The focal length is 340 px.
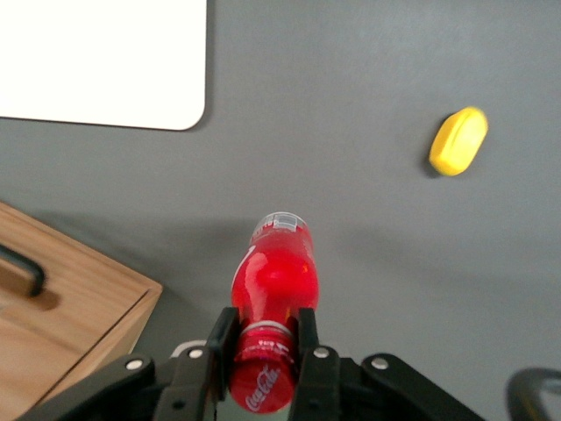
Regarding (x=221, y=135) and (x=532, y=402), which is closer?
(x=221, y=135)

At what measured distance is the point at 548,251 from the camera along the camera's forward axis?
1.517 feet

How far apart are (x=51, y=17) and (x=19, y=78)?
0.280 ft

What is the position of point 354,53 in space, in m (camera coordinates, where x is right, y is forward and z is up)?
(0.085, 0.406, 0.191)

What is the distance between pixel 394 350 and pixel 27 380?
445 mm

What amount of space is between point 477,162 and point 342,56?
0.221 meters

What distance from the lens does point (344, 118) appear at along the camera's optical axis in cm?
42.5

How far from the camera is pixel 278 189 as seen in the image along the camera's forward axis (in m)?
0.448

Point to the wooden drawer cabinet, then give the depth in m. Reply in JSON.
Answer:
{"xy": [61, 325], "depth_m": 0.335}

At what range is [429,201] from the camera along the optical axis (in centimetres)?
44.8

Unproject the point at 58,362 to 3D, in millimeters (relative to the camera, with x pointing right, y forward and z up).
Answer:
(-203, 300, -136)

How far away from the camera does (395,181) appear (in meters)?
0.443

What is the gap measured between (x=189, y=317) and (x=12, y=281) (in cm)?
22.1

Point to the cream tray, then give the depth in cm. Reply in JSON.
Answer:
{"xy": [106, 61], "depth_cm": 41.2}

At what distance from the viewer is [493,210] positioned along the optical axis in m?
0.450

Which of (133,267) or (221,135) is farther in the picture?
(133,267)

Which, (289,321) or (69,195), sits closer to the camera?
(289,321)

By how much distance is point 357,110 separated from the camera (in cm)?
42.2

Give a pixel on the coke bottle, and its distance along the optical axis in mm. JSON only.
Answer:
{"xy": [273, 281], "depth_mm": 178}

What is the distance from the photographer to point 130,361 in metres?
0.103
